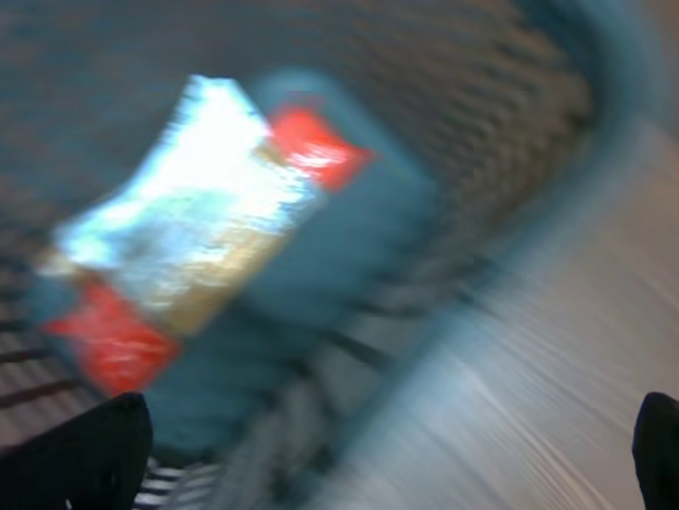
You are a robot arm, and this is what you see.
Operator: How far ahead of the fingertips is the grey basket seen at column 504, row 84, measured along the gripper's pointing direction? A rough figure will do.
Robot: 10 inches
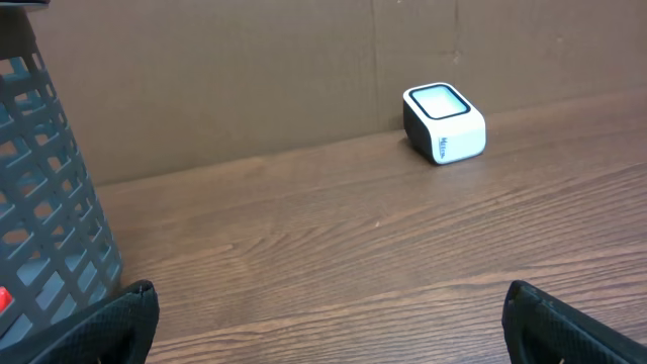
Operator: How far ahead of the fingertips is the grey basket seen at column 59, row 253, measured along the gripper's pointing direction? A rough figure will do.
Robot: 5 inches
